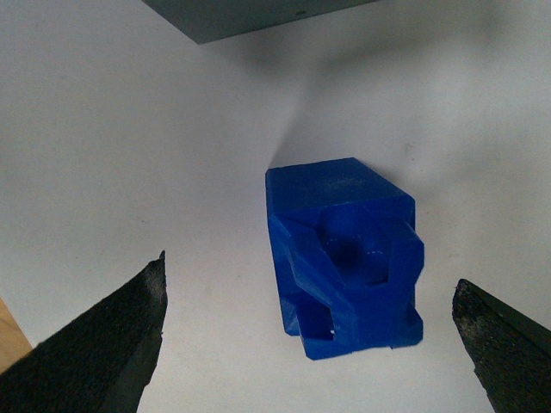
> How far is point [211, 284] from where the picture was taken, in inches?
approximately 7.3 inches
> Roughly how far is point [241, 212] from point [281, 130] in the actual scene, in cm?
approximately 4.5 centimeters
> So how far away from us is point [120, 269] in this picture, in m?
approximately 0.178 meters
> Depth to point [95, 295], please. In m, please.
approximately 0.182 meters
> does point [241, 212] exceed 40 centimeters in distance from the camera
no
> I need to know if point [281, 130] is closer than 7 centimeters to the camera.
no
